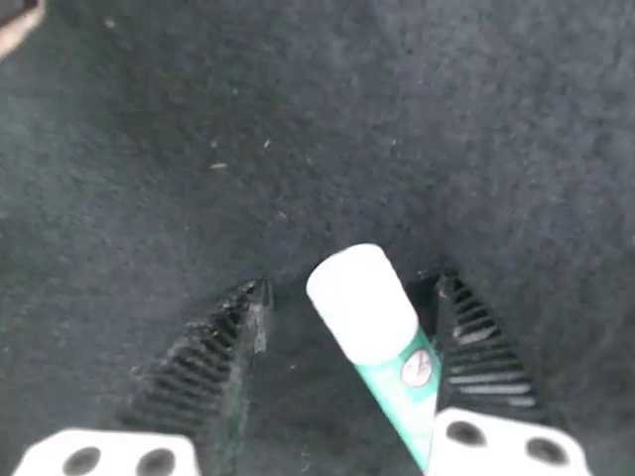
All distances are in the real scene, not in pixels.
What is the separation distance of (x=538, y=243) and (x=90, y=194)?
123 millimetres

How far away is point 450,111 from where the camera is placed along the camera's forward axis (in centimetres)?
11.1

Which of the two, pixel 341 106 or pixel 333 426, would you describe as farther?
pixel 333 426

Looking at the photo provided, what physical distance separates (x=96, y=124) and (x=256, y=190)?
42 millimetres

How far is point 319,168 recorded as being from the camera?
11.6 centimetres

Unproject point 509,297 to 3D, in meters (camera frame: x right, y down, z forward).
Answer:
(0.055, 0.018, 0.134)

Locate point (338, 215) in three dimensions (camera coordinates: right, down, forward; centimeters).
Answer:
(0.4, -0.6, 12.2)

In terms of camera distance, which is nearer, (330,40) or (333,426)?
(330,40)

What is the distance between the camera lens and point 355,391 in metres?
0.15

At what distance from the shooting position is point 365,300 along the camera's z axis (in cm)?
12.3

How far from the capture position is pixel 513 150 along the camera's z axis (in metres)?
0.12

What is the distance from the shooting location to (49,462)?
2.84 inches

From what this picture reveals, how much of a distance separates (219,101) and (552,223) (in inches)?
3.71

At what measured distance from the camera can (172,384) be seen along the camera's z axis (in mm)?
94

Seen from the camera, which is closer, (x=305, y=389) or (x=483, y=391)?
(x=483, y=391)

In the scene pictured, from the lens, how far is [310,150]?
11.4 centimetres

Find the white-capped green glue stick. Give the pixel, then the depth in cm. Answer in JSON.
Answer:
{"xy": [372, 321], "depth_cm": 12.2}

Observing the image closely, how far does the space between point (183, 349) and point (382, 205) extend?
0.06m
